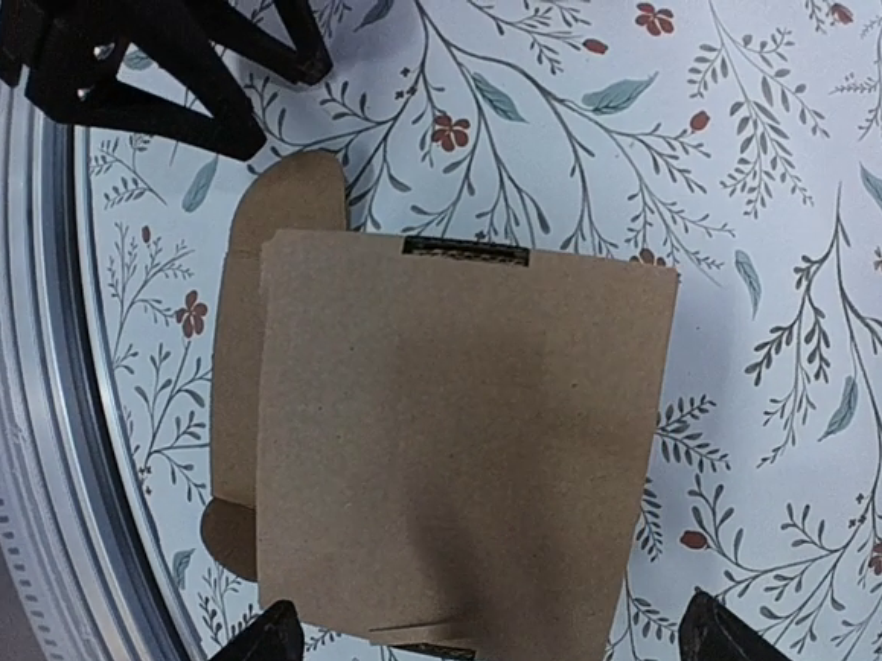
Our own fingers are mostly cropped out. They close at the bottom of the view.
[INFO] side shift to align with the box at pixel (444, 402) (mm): left 11
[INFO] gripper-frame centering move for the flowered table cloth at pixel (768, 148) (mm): right 107 and up 91
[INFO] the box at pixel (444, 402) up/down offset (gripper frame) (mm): up 27
